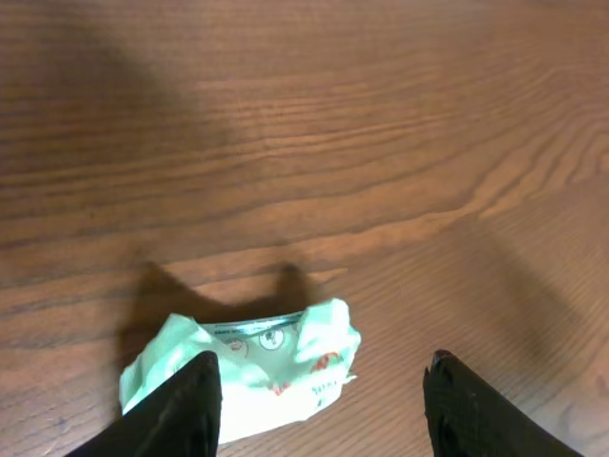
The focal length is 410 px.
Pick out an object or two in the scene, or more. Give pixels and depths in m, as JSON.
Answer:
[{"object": "packet", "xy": [242, 368], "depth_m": 0.172}]

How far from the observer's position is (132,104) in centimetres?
21.3

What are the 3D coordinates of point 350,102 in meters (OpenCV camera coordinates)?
(0.032, -0.088, 0.285)

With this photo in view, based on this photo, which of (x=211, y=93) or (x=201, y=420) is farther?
(x=211, y=93)

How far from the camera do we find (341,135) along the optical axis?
10.88 inches

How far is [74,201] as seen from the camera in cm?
19.2

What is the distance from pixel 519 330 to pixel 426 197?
142mm

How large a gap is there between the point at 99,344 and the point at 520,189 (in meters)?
0.35

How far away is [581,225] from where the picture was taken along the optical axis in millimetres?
414

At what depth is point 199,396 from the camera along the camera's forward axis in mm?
83

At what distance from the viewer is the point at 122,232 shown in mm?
200

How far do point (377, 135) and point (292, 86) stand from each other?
71 millimetres

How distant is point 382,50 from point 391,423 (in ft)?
0.87

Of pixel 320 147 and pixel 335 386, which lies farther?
pixel 320 147

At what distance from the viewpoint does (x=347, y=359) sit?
0.662 feet

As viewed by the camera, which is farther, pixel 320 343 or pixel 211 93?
pixel 211 93

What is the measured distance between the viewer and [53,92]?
0.20m

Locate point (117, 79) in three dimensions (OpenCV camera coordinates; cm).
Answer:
(-9.4, -7.5, 21.1)
